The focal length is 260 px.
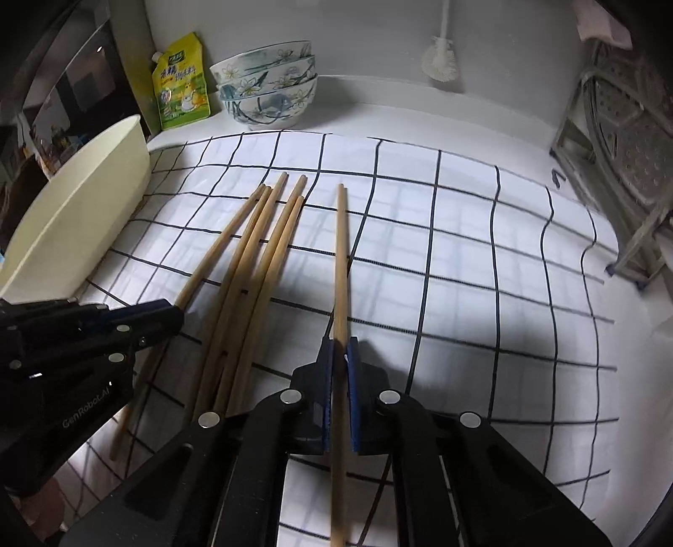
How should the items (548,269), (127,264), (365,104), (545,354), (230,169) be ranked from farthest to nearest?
(365,104) > (230,169) > (127,264) > (548,269) > (545,354)

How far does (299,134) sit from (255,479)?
0.767 ft

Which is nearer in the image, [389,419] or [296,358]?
[389,419]

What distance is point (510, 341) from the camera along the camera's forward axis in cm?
12.2

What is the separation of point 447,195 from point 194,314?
0.633 ft

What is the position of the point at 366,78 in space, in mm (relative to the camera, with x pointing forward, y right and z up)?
(264, 38, 281)

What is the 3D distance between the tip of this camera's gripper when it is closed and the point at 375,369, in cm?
3.6

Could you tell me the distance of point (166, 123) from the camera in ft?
1.08

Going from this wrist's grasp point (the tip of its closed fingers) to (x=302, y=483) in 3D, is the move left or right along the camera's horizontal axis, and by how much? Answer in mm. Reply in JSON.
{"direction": "left", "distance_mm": 18}

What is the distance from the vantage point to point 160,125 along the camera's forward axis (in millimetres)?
332

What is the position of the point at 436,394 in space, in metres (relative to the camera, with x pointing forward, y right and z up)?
(0.113, 0.049, -0.053)

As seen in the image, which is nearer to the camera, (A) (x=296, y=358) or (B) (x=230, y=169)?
(A) (x=296, y=358)

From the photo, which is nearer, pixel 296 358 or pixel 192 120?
pixel 296 358

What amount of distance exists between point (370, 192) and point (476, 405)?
16.0 centimetres

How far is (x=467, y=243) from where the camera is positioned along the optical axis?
159 millimetres

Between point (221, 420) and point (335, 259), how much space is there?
11.5cm

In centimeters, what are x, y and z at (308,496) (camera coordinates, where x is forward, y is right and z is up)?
(9.1, -1.4, -9.8)

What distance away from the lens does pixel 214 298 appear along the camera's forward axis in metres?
0.15

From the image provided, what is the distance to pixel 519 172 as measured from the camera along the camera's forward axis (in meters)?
0.21

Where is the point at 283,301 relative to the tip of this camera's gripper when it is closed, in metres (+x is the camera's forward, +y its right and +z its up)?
(0.016, -0.032, 0.028)

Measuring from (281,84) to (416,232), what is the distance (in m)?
0.20

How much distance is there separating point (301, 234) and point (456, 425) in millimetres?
144

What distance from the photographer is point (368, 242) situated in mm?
163

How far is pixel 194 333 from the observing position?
0.14 m

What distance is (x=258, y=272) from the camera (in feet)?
0.50

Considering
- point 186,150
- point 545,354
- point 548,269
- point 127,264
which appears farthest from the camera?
point 186,150

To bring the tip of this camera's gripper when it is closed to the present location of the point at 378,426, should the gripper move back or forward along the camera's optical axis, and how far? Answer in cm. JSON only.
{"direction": "back", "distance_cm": 6.1}
